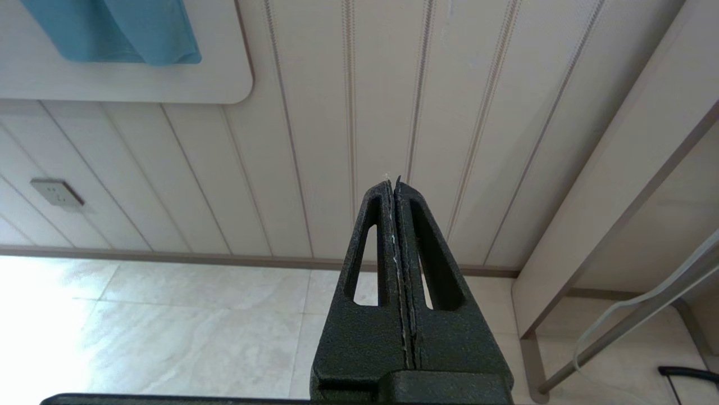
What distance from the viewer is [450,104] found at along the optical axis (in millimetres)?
571

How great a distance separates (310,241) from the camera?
93.6 cm

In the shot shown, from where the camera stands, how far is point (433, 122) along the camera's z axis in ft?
1.971

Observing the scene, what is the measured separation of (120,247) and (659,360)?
1.512m

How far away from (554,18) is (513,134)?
0.620 ft

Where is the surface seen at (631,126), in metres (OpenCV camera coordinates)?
(0.383, -0.112, 0.508)

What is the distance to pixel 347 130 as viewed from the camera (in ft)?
2.069

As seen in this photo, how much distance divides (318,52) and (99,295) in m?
1.030

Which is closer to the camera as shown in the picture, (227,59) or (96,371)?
(227,59)

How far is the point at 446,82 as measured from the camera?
1.780 feet

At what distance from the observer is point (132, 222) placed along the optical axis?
3.085 ft

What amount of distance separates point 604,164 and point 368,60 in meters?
0.408

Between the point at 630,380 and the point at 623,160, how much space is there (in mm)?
707

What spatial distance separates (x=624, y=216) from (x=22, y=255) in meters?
1.617

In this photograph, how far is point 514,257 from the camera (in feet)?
3.032

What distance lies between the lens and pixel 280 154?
2.277 ft

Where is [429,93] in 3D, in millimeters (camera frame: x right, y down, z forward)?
(108, -173, 558)

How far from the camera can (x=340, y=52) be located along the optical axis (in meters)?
0.521

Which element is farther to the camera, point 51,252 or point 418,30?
point 51,252

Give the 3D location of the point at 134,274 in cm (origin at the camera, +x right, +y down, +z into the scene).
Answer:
(-69.5, 20.9, 112.1)

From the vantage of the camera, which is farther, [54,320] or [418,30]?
[54,320]
